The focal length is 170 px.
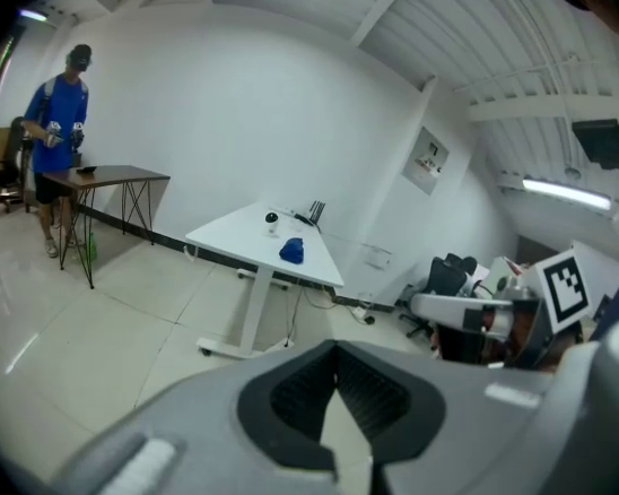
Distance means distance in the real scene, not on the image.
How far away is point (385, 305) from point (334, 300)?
0.733 metres

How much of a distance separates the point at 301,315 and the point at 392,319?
125.1cm

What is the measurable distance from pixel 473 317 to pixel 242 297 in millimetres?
1529

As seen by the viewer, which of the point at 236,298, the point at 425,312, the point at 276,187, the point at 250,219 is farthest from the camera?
the point at 276,187

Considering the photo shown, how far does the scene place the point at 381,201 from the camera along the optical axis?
1526mm

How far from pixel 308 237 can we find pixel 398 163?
1.200 meters

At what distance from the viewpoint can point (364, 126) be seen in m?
1.408

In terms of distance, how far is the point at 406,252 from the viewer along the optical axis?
173.5 centimetres

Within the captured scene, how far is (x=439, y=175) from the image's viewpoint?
4.752ft

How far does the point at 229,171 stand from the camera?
1.449 metres

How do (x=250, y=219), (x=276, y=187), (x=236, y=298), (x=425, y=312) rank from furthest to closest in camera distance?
1. (x=276, y=187)
2. (x=236, y=298)
3. (x=250, y=219)
4. (x=425, y=312)

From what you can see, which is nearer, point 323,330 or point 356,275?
point 323,330

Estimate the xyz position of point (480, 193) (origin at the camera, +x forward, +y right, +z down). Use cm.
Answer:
(180.0, 256.0, -87.4)

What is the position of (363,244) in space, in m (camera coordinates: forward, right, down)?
(1.630, 0.531, -0.031)

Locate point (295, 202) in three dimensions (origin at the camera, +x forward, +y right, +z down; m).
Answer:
(1.632, -0.139, -0.433)

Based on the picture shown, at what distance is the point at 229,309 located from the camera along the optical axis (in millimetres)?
1222

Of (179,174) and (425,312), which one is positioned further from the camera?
(179,174)

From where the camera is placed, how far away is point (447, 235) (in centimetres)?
191.5

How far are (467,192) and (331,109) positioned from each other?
2.096 m

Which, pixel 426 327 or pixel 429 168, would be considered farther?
pixel 426 327

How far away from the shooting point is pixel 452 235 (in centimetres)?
193.2

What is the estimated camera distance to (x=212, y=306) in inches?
46.06

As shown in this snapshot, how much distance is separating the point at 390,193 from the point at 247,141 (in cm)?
138.9
